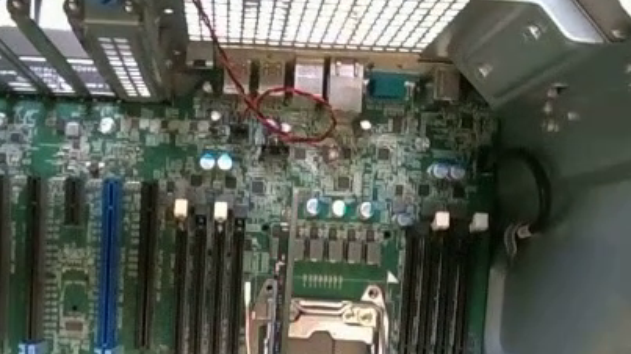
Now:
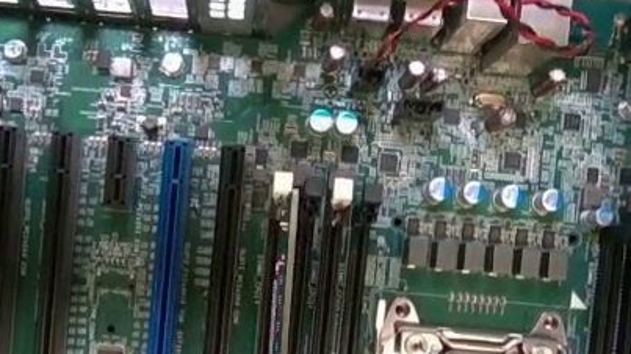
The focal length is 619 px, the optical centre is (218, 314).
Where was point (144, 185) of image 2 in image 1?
[91, 209]
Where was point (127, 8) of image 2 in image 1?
[72, 90]
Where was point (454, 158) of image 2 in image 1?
[303, 182]
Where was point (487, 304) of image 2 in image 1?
[329, 281]
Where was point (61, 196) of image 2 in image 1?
[35, 220]
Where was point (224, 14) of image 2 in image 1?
[137, 94]
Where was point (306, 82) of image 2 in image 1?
[199, 134]
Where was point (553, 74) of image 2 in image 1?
[363, 124]
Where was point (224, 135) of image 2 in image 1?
[144, 173]
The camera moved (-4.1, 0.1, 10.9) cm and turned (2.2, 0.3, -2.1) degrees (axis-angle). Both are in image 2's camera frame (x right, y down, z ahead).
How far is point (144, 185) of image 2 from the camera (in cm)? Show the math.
Same point in image 1: (91, 209)
Lens distortion: small
With the camera's turn undone = (91, 209) rotated by (-2.2, -0.3, 2.1) degrees = (92, 229)
Shift in x = 92 - 144 = -52 px
Pixels from centre = 92 - 218 = -126 px
Depth = (focal length · move right - pixels from centre · move ahead) / shift = (619 · (-4.1) - (-126) · 10.9) / (-52) = (-2537.9 - (-1373.4)) / (-52) = -1164.5 / (-52) = 22.4 cm
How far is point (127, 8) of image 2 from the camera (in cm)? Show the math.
Same point in image 1: (72, 90)
Lens distortion: small
With the camera's turn undone = (72, 90) rotated by (-2.2, -0.3, 2.1) degrees = (78, 111)
Shift in y = 111 - 8 = 103 px
Pixels from centre = 111 - 314 = -203 px
Depth = (focal length · move down - pixels from centre · move ahead) / shift = (619 · 0.1 - (-203) · 10.9) / 103 = (61.9 - (-2212.7)) / 103 = 2274.6 / 103 = 22.1 cm
